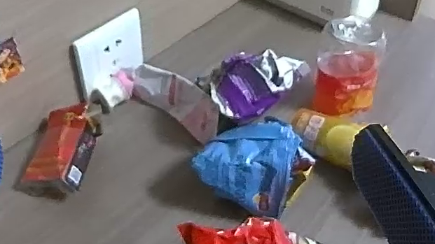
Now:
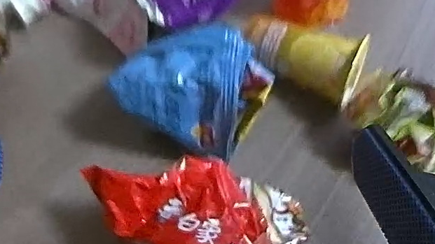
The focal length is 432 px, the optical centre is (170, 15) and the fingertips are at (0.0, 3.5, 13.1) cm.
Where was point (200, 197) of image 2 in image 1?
out of view
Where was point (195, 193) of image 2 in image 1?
[258, 241]
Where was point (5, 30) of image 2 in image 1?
[98, 115]
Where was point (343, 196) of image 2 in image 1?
out of view
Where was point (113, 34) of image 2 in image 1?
[186, 121]
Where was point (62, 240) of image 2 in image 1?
out of view
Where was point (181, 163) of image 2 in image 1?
[248, 221]
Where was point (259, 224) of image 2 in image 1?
out of view
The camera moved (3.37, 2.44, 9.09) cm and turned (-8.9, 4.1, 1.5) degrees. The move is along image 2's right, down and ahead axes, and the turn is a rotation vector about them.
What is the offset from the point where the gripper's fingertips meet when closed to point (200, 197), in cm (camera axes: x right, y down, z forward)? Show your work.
In image 1: out of view, so can't triangulate
Depth by eye: about 20.6 cm
Right of the camera: about 1.5 cm
Down from the camera: about 9.3 cm
Offset = (right, down, depth) - fingertips = (1.5, 9.3, 20.6) - (0.0, 3.5, 13.1) = (1.5, 5.8, 7.5) cm
Between the fingers? no
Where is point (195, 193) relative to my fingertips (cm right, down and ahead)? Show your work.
In image 1: (258, 241)
Lens distortion: too large to triangulate
Depth by eye: about 20.9 cm
Right of the camera: about 1.3 cm
Down from the camera: about 9.2 cm
Offset = (right, down, depth) - fingertips = (1.3, 9.2, 20.9) - (0.0, 3.5, 13.1) = (1.3, 5.7, 7.8) cm
Between the fingers? no
